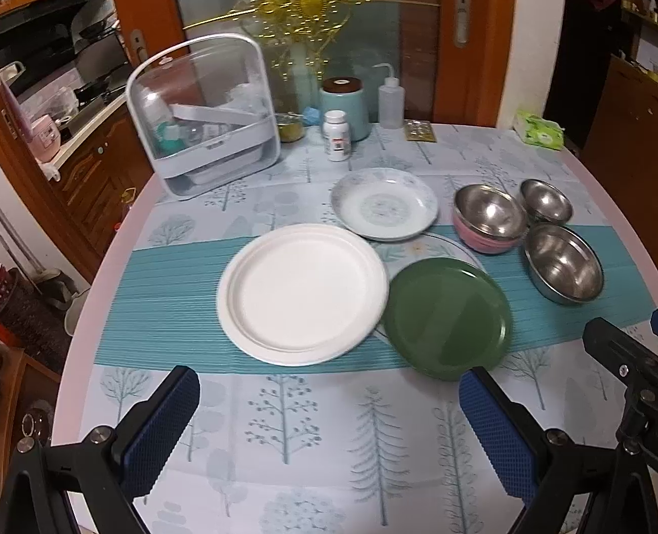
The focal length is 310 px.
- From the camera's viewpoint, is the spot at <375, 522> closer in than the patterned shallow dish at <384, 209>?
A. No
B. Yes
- B. Yes
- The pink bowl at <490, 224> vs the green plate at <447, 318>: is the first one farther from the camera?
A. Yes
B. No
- A. Yes
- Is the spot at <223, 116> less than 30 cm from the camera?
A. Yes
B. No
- B. No
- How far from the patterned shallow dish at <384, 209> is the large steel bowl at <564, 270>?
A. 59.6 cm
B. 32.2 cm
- B. 32.2 cm
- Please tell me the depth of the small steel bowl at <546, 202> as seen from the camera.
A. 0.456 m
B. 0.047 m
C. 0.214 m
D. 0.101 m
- A. 0.456 m
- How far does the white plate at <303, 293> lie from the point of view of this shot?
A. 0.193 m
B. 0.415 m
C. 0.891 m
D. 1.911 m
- B. 0.415 m
